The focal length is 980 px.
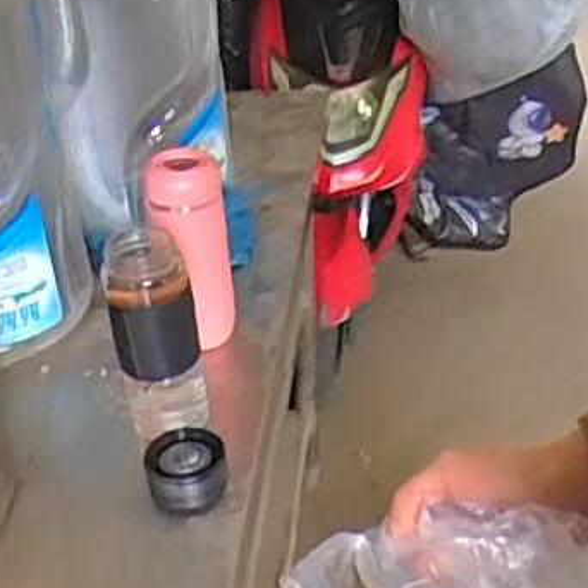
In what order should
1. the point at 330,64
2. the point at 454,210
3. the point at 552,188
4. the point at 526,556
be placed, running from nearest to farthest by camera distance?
the point at 526,556 → the point at 330,64 → the point at 454,210 → the point at 552,188

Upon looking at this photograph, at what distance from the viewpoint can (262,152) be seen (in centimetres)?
132.2

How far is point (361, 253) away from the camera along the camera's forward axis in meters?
1.865

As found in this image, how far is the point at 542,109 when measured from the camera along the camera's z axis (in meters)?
2.127

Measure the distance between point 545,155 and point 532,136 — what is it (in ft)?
0.322

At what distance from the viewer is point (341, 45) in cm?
175.7

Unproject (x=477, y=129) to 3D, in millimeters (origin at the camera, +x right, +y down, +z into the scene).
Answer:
(380, -341, 2117)

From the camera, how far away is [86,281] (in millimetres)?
1031

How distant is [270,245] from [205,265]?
0.240 meters

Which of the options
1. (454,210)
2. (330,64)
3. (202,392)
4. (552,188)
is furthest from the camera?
(552,188)

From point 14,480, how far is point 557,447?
0.500 meters

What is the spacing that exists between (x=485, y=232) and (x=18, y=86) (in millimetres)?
1690

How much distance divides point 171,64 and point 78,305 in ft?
0.869

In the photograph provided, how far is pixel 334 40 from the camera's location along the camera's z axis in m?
1.764

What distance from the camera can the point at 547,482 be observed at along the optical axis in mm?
524

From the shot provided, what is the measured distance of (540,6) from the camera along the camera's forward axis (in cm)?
163.1

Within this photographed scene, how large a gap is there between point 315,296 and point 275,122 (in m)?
0.480

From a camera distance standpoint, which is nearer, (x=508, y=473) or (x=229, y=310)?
(x=508, y=473)

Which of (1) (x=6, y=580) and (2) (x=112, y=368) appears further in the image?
(2) (x=112, y=368)

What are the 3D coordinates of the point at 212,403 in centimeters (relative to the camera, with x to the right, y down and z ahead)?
(-7.7, 10.2, 90.9)

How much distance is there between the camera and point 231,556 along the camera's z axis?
0.751m

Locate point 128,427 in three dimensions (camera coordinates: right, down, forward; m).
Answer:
(-0.159, 0.127, 0.920)

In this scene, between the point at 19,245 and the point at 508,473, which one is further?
the point at 19,245
